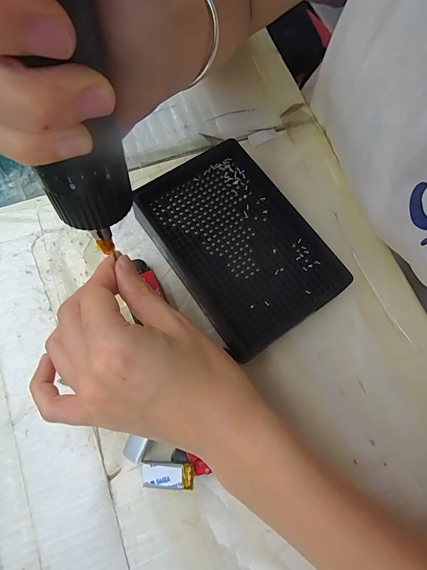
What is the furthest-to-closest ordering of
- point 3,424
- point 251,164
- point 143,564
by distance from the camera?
point 251,164 > point 3,424 > point 143,564

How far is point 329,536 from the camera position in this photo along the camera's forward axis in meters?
0.144

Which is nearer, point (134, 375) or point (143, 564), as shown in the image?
point (134, 375)

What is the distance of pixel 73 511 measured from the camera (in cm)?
19.5

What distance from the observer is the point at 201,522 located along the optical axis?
19.6 cm

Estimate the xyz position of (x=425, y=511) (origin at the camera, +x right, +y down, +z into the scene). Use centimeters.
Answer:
(13.2, 14.0, 20.6)

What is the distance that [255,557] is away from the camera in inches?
7.56

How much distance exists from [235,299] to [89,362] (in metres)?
0.109

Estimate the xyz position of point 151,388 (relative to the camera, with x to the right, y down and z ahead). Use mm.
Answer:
(-26, 44, 145)

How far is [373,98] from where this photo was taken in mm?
214

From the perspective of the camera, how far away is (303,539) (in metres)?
0.151

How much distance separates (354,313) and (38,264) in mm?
230

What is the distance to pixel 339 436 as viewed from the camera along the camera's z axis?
0.708 ft

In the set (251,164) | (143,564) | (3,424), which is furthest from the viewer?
(251,164)

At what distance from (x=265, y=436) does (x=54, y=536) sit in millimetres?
141

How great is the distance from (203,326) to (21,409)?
0.126 metres

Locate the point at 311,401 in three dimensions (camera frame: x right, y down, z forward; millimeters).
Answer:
(65, 77, 222)

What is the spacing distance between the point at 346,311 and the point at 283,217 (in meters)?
0.082

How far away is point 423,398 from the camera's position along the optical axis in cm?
22.6

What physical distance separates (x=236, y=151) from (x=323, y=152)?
0.268 ft

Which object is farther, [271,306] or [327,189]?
[327,189]

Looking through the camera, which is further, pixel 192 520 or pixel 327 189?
pixel 327 189

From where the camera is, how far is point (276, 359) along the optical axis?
231 mm
